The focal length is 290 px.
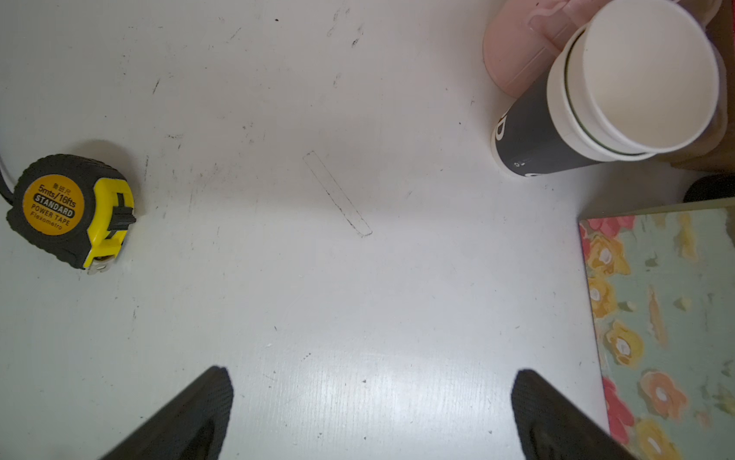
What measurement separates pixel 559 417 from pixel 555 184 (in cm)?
27.1

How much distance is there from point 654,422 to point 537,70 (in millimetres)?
286

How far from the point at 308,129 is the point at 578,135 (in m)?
0.209

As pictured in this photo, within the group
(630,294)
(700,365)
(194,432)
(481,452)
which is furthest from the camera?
(481,452)

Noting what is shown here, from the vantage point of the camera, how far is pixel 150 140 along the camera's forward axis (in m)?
0.255

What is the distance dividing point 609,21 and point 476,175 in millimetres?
138

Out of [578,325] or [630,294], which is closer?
[630,294]

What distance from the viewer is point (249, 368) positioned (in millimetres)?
253

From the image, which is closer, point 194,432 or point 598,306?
point 194,432

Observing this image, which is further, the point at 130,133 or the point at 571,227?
the point at 571,227

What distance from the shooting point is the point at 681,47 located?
0.168 m

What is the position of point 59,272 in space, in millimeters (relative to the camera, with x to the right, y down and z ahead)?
(-252, 32, 243)

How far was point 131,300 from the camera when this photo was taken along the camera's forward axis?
0.247 meters

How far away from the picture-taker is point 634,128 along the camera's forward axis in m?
0.160

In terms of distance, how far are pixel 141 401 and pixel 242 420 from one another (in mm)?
82

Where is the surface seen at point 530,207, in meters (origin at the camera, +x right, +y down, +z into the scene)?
(0.162, -0.021, 0.283)

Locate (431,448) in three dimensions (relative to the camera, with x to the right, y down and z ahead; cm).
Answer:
(5.7, 18.2, 26.3)

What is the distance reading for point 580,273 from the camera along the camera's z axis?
0.284m

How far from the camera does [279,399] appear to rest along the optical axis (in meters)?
0.254

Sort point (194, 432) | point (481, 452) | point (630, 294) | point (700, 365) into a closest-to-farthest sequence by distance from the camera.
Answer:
point (194, 432)
point (700, 365)
point (630, 294)
point (481, 452)

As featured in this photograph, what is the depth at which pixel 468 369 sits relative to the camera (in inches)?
10.60

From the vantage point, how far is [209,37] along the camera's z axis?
0.264 metres

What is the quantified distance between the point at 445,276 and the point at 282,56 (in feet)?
0.804
